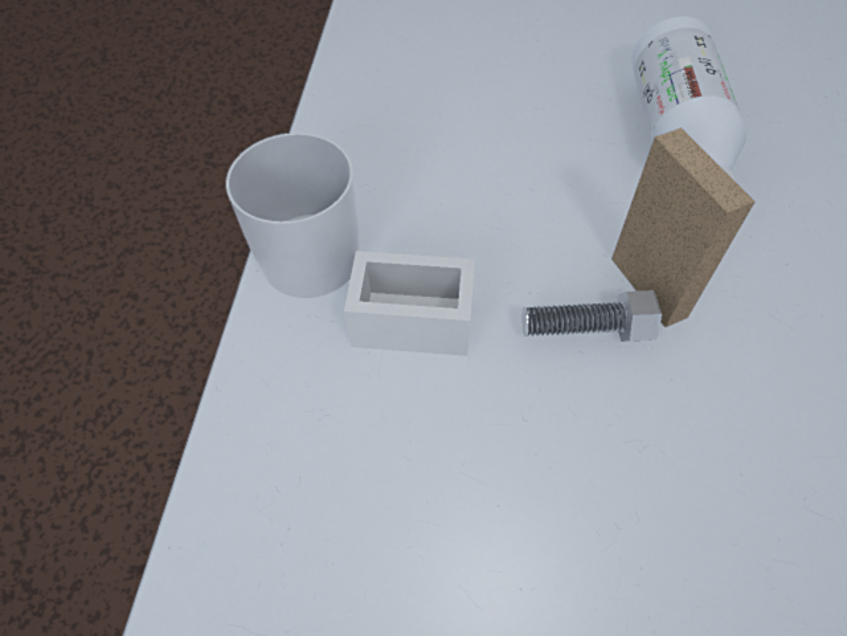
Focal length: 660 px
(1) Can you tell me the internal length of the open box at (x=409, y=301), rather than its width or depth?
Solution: around 6 cm
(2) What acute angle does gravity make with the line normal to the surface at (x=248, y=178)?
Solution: around 89 degrees
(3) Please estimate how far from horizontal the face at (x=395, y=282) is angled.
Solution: around 90 degrees
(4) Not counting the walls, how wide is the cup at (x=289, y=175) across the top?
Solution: around 7 cm
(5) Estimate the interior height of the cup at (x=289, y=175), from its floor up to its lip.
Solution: around 7 cm
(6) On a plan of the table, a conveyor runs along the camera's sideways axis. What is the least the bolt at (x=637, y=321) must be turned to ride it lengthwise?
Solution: around 2 degrees
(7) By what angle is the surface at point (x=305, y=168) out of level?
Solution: around 88 degrees
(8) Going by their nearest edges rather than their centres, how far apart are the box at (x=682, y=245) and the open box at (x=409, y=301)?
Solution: around 10 cm
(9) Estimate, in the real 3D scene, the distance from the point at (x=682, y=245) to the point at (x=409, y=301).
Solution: around 17 cm
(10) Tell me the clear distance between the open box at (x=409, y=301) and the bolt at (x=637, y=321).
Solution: around 3 cm
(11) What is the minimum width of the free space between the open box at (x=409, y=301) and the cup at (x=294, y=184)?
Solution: around 1 cm
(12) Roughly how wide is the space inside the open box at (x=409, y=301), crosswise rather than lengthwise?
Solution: around 3 cm
